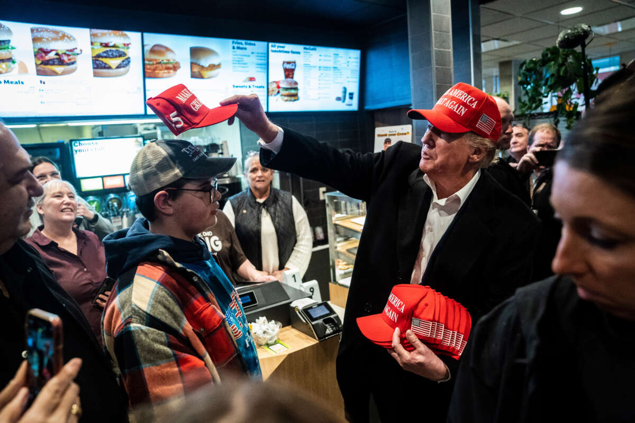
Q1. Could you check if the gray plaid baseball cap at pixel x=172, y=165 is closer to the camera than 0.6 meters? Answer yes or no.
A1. no

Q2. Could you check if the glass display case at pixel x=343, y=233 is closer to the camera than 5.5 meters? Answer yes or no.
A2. yes

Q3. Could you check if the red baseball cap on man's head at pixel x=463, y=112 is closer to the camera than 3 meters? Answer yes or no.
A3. yes

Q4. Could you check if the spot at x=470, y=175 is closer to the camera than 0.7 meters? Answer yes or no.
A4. no

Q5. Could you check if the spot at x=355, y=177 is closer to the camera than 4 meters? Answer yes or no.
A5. yes

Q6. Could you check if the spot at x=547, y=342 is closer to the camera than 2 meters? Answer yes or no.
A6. yes

